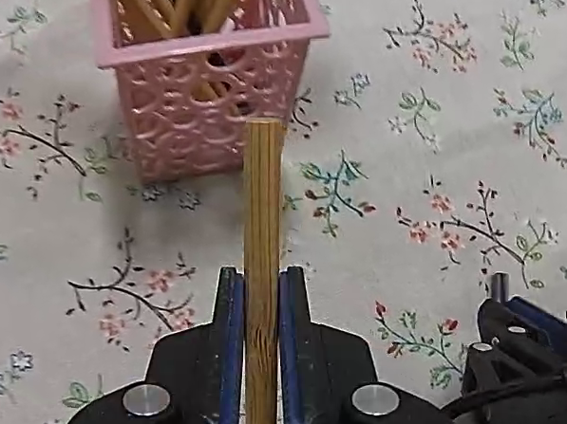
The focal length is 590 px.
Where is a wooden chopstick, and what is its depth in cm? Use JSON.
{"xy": [262, 211], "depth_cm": 12.0}
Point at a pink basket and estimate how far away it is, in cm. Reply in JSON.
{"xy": [182, 134], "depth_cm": 23.7}
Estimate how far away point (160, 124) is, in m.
0.23
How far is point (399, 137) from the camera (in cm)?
29.1
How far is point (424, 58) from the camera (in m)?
0.32
